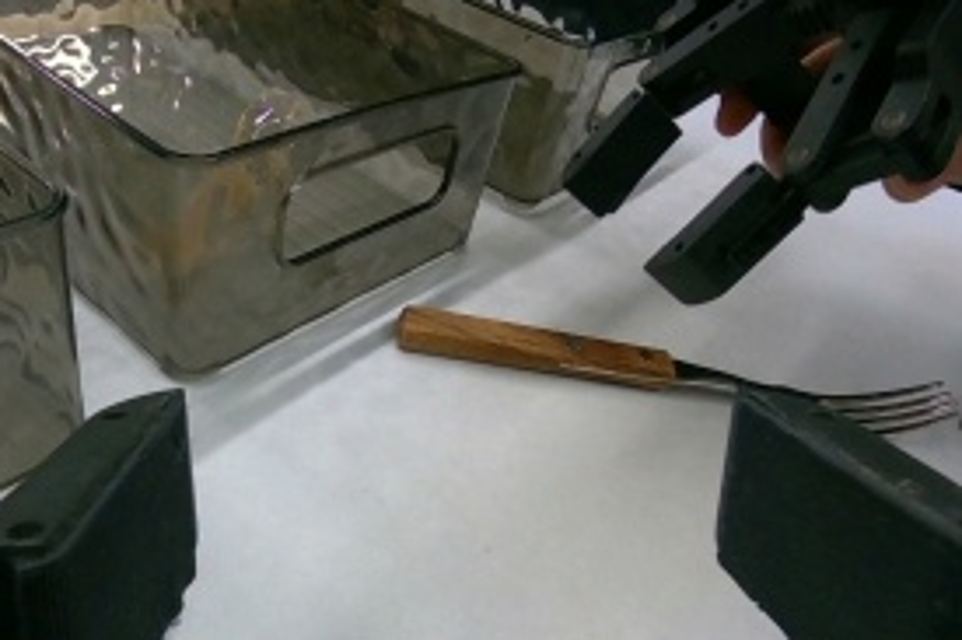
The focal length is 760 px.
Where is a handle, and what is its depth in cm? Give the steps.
Location: (439, 333)
Edges: (398, 326), (674, 372)
Size in the image = sqrt((674 - 398)**2 + (372 - 326)**2) = 280 px
Physical size ~ 9.9 cm
Distance = focal length * physical size / size in the image = 760 * 9.9 / 280 = 26.9 cm
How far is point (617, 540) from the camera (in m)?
0.222
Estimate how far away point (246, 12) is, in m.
0.365
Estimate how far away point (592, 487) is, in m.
0.236
